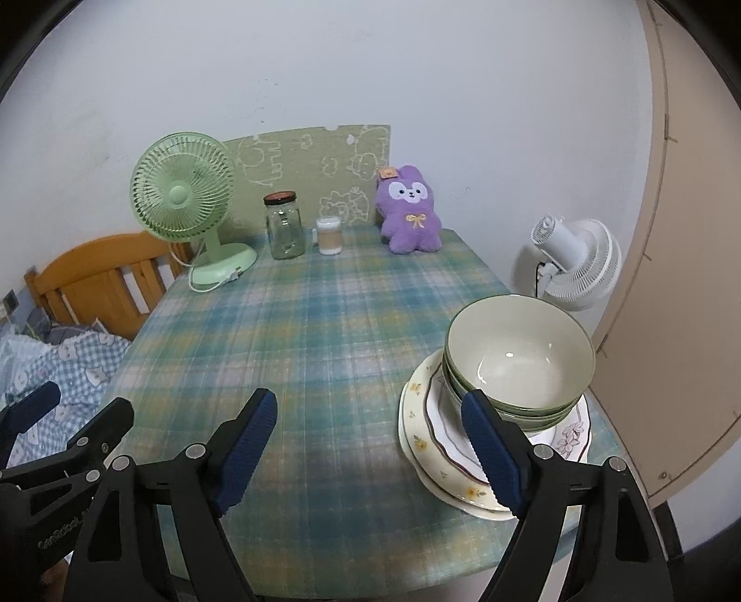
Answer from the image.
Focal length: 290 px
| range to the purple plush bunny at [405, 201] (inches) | 22.9 |
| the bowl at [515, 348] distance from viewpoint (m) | 0.240 |
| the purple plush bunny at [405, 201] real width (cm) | 11.7 |
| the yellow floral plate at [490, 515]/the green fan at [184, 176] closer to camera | yellow floral plate |
